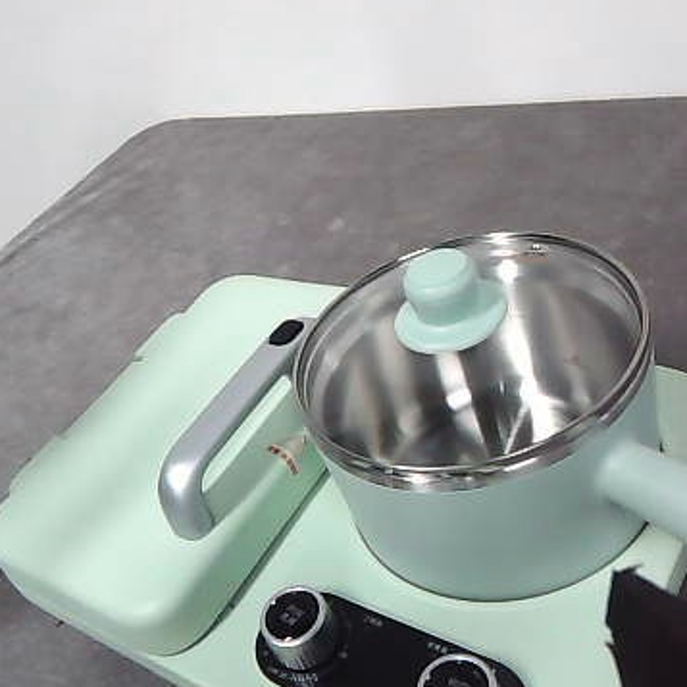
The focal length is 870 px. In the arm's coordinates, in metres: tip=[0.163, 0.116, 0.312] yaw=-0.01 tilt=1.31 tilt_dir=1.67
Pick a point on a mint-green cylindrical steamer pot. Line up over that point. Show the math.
Mint-green cylindrical steamer pot: pixel (474, 381)
Spot straight below the gripper: below the image
Gap right in the image ≈ 0.029 m
Gap up in the image ≈ 0.225 m
Image right, in the arm's axes = (cos(yaw), sin(yaw)) = (cos(-0.01), sin(-0.01)) = (1.000, -0.010)
Image up, in the arm's axes = (-sin(yaw), cos(yaw)) = (0.010, 1.000)
Move = gap right × image right + gap up × image up = 0.029 × (1.000, -0.010) + 0.225 × (0.010, 1.000) = (0.031, 0.225) m
New position = tip + move = (0.163, 0.116) + (0.031, 0.225) = (0.194, 0.341) m
Length of the move = √(0.031² + 0.225²) = 0.227 m
Lined up before moving (within 0.02 m)? 0.227 ≥ 0.02, so no
